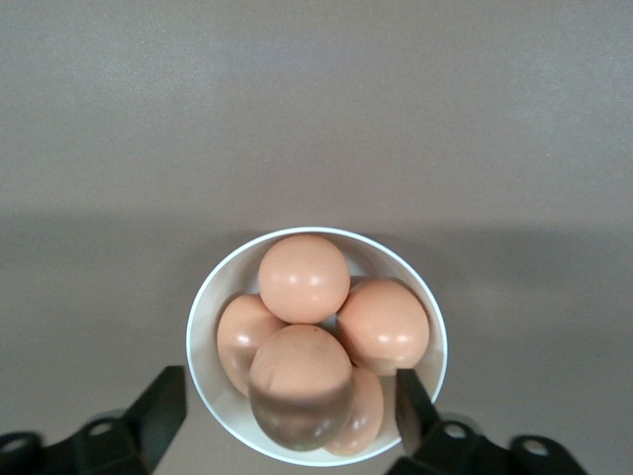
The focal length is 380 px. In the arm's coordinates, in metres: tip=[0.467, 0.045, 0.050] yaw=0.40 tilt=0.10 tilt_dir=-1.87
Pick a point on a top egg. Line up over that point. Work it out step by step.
Top egg: at (302, 381)
Spot straight below the gripper: (293, 378)
Gap right in the image: about 0.006 m
Gap up in the image: about 0.008 m
Image right, in the arm's axes = (cos(yaw), sin(yaw)) = (cos(0.40), sin(0.40)) = (0.921, 0.389)
Image up, in the arm's axes = (-sin(yaw), cos(yaw)) = (-0.389, 0.921)
Move = gap right * image right + gap up * image up = 0.006 * (0.921, 0.389) + 0.008 * (-0.389, 0.921) = (0.002, 0.010) m
Goal = tip + move = (0.467, 0.045) + (0.002, 0.010) = (0.469, 0.055) m
Length of the move = sqrt(0.002^2 + 0.010^2) = 0.010 m
Lined up already (within 0.02 m)? 0.010 < 0.02, so yes
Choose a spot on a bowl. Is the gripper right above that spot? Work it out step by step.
Bowl: at (198, 331)
Spot straight below the gripper: (293, 378)
Gap right in the image: about -0.048 m
Gap up in the image: about 0.013 m
Image right, in the arm's axes = (cos(yaw), sin(yaw)) = (cos(0.40), sin(0.40)) = (0.921, 0.389)
Image up, in the arm's axes = (-sin(yaw), cos(yaw)) = (-0.389, 0.921)
Move = gap right * image right + gap up * image up = -0.048 * (0.921, 0.389) + 0.013 * (-0.389, 0.921) = (-0.049, -0.007) m
Goal = tip + move = (0.467, 0.045) + (-0.049, -0.007) = (0.418, 0.038) m
Length of the move = sqrt((-0.049)^2 + (-0.007)^2) = 0.049 m
Lined up (within 0.02 m)? 0.049 >= 0.02, so no
